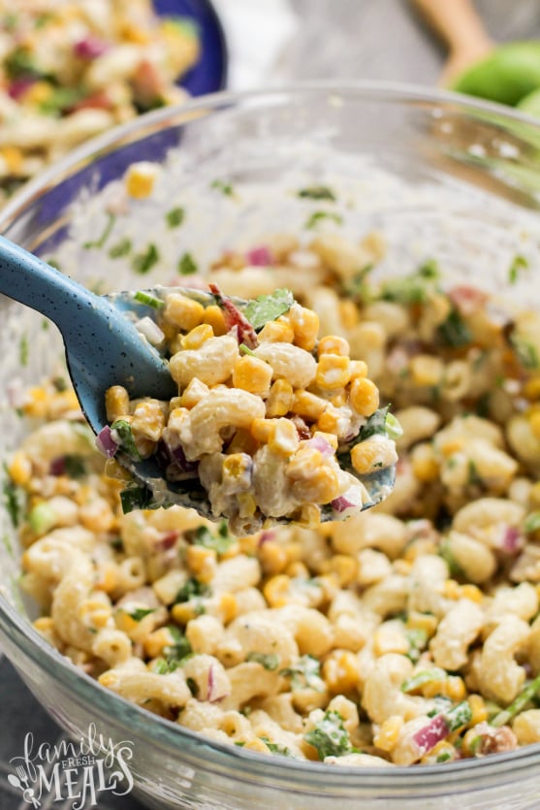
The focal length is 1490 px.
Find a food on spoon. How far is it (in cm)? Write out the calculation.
Location: (255, 412)
Edge pixels: (112, 386), (392, 470)
Size in pixels = √((392 − 112)² + (470 − 386)²) = 292 px
Actual size ≈ 8.2 cm
Distance = focal length × actual size ÷ size in pixels = 1490 × 8.2 ÷ 292 = 41.8 cm
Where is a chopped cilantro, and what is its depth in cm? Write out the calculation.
Location: (268, 307)
Edge pixels: (247, 319), (292, 294)
Size in pixels = √((292 − 247)² + (319 − 294)²) = 51 px
Actual size ≈ 1.5 cm
Distance = focal length × actual size ÷ size in pixels = 1490 × 1.5 ÷ 51 = 43.8 cm
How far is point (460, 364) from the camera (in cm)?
54.6
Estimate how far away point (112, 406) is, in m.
0.423
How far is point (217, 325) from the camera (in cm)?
44.1
